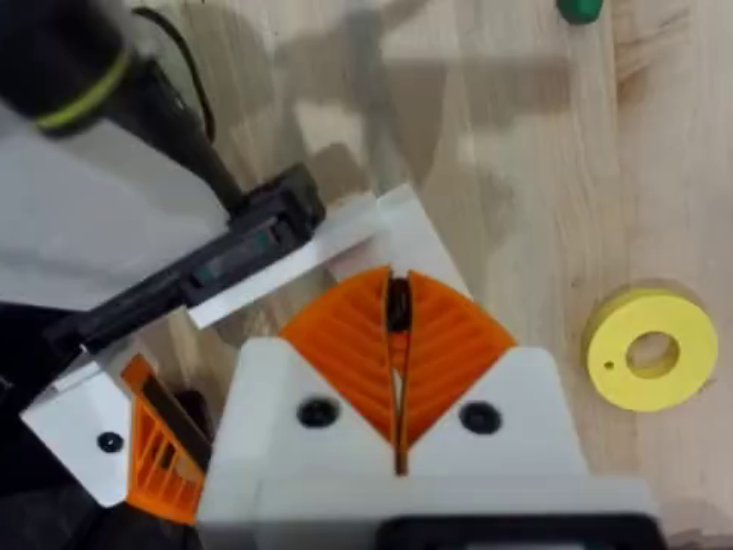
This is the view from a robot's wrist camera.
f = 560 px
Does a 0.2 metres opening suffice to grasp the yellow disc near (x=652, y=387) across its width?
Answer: yes
